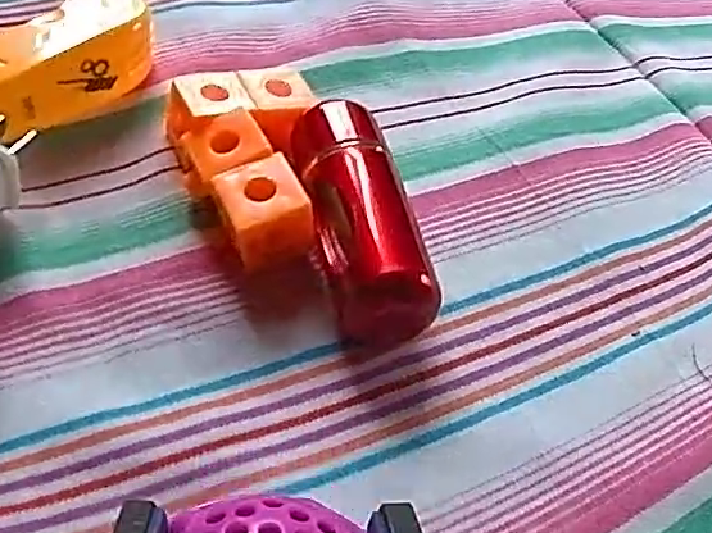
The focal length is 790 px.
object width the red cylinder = 2.4 centimeters
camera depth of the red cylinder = 18.4 centimeters
